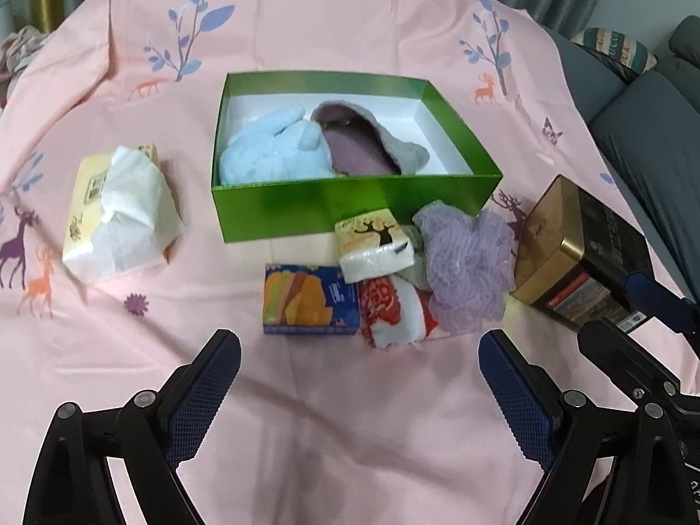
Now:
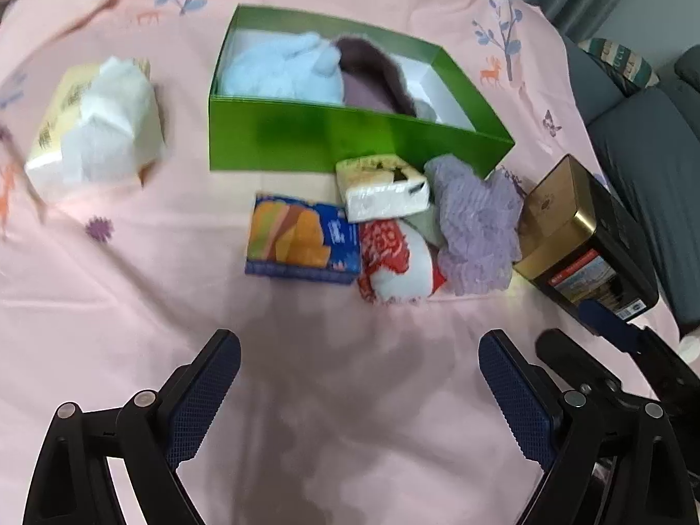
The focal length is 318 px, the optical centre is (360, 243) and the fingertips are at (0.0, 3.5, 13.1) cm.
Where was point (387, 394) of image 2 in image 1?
[393, 424]
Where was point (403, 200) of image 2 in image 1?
[391, 260]
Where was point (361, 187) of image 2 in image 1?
[351, 254]
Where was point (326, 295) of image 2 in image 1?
[335, 345]
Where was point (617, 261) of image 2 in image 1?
[610, 279]
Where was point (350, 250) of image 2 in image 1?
[350, 307]
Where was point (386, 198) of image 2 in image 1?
[375, 260]
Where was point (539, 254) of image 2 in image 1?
[536, 279]
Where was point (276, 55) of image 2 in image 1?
[266, 134]
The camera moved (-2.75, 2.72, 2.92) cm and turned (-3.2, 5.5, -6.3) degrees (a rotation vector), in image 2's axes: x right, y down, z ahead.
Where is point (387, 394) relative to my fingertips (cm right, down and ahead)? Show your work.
Match in image 1: (393, 424)
Lens distortion: large, but it mostly cancels out here
Without the rotation = (393, 424) rotated by (3.2, -5.5, 6.3) degrees = (343, 402)
Disparity in x = 343 − 387 = -44 px
Pixels from centre = 343 − 360 = -17 px
Depth = (focal length × move right − pixels from centre × move ahead) ÷ disparity = (318 × (-2.75) − (-17) × 2.92) ÷ (-44) = (-874.5 − (-49.64)) ÷ (-44) = -824.86 ÷ (-44) = 18.7 cm
Right of the camera ≈ 1.7 cm
Down from the camera ≈ 9.7 cm
Offset = (right, down, depth) − fingertips = (1.7, 9.7, 18.7) − (0.0, 3.5, 13.1) = (1.7, 6.2, 5.6) cm
Between the fingers? no
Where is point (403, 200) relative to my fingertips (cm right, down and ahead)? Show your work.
Match in image 1: (391, 260)
Lens distortion: small
Without the rotation = (391, 260) rotated by (3.2, -5.5, 6.3) degrees = (359, 244)
Disparity in x = 359 − 403 = -44 px
Pixels from centre = 359 − 360 = -1 px
Depth = (focal length × move right − pixels from centre × move ahead) ÷ disparity = (318 × (-2.75) − (-1) × 2.92) ÷ (-44) = (-874.5 − (-2.92)) ÷ (-44) = -871.58 ÷ (-44) = 19.8 cm
Right of the camera = (x − centre x) × depth ÷ focal length = (403 − 360) × 19.8 ÷ 318 = 2.7 cm
Down from the camera = (y − centre y) × depth ÷ focal length = (200 − 243) × 19.8 ÷ 318 = -2.7 cm
Offset = (right, down, depth) − fingertips = (2.7, -2.7, 19.8) − (0.0, 3.5, 13.1) = (2.7, -6.2, 6.7) cm
Between the fingers? no
